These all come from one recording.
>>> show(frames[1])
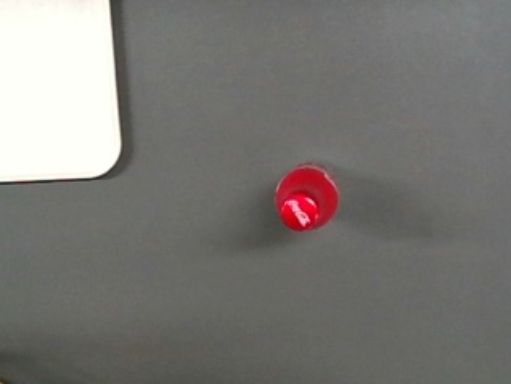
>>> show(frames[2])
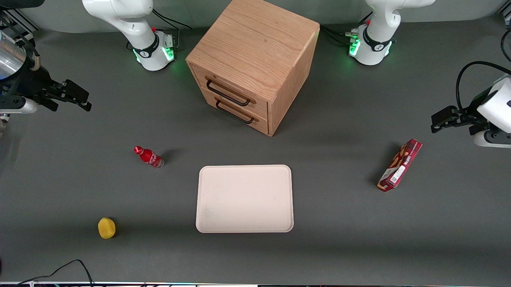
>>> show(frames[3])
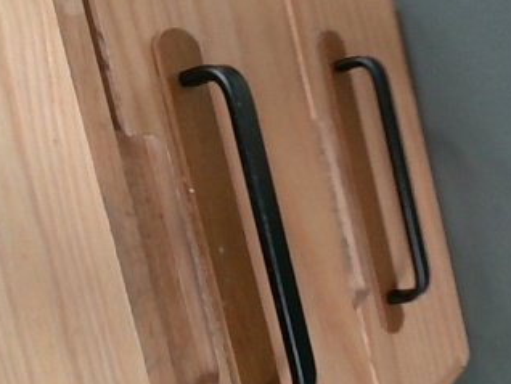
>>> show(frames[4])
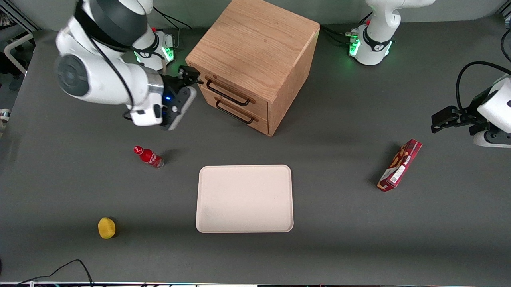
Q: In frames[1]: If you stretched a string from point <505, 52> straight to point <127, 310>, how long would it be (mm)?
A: 470 mm
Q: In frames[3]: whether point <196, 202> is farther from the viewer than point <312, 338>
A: no
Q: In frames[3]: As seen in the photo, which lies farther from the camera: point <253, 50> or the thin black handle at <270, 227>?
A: point <253, 50>
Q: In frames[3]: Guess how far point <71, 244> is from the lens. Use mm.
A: 264 mm
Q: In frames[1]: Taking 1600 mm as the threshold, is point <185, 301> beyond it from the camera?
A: no
